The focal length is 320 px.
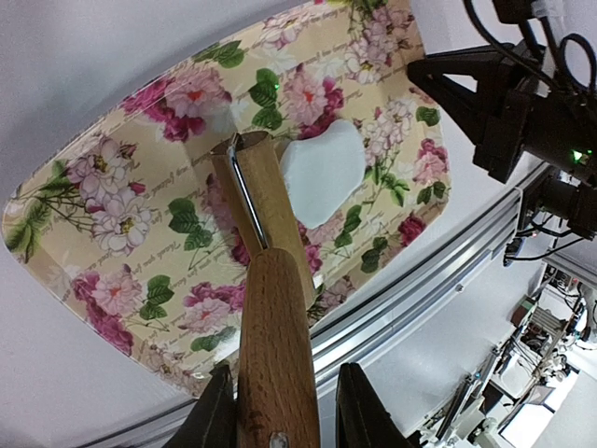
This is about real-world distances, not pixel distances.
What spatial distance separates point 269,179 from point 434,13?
21.8 cm

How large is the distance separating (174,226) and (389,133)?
6.72 inches

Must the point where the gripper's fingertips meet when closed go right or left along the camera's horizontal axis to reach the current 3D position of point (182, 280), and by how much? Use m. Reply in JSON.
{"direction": "left", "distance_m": 0.070}

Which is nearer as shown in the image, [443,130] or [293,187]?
[293,187]

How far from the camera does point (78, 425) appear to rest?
19.5 cm

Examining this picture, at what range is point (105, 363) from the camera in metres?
0.190

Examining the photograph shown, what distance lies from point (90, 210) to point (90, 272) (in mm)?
39

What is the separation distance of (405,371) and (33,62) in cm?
52.7

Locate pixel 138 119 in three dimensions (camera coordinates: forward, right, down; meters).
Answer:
(0.149, -0.080, -0.052)

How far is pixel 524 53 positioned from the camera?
0.148 metres

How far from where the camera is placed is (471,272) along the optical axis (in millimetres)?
378

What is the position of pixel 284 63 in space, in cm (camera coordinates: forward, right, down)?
(17.5, -0.4, -9.3)

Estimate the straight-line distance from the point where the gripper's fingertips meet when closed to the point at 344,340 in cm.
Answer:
21.8

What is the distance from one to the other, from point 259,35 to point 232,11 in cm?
2.1

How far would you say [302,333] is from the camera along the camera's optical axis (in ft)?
0.326

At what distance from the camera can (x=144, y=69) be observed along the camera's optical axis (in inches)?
5.57

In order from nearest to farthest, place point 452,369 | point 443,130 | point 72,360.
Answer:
1. point 72,360
2. point 443,130
3. point 452,369

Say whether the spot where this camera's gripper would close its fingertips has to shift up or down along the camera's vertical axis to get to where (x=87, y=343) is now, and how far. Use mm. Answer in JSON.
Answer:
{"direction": "down", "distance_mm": 36}

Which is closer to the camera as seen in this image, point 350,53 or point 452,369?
point 350,53

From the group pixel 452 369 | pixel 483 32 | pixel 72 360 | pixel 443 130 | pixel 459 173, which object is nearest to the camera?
pixel 483 32

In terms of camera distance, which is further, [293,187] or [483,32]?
[293,187]

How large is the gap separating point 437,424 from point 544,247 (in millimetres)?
599

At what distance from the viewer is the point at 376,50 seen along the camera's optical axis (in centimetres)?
20.1

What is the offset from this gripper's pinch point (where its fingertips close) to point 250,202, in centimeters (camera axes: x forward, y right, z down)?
(5.1, -1.9, -5.9)

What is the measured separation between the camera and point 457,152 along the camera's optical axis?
0.955 ft

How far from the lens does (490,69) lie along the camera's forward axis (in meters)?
0.152

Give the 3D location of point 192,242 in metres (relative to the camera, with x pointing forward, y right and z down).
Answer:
(0.189, -0.060, 0.015)
